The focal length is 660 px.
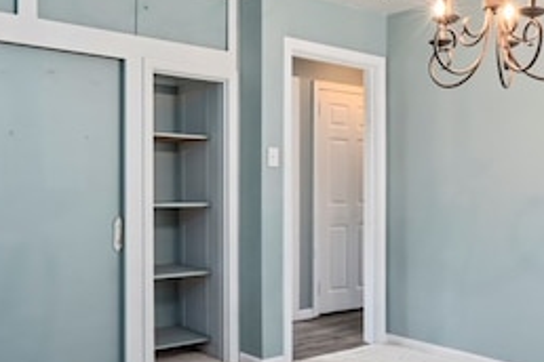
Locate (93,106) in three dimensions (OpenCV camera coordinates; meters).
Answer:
(-1.00, -0.42, 3.93)

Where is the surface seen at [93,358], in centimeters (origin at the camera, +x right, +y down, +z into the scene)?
(-101, 103, 392)

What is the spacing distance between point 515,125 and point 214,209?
204cm

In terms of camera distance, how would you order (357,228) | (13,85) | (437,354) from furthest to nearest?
(357,228), (437,354), (13,85)

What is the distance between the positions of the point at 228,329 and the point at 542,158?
2271mm

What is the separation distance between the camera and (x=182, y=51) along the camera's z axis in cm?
420

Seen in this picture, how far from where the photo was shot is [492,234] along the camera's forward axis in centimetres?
405

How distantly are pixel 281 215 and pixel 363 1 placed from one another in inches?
61.9

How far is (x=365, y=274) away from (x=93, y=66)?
2.37 metres

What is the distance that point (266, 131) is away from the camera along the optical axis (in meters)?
4.29

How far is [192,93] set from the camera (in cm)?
479

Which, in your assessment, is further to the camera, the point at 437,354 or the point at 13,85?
the point at 437,354

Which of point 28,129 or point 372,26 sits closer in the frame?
point 28,129

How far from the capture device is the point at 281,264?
4.33 metres

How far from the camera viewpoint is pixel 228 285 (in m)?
4.39

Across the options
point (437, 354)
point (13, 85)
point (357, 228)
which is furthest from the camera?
point (357, 228)

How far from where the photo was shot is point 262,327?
13.8 ft

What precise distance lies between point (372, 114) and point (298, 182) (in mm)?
1425

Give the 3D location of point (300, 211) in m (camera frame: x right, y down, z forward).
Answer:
(0.28, 0.29, 6.08)

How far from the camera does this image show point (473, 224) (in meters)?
4.18

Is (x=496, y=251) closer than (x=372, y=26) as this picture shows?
Yes

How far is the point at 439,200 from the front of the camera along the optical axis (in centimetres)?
441

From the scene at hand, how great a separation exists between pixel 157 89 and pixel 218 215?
1.04m
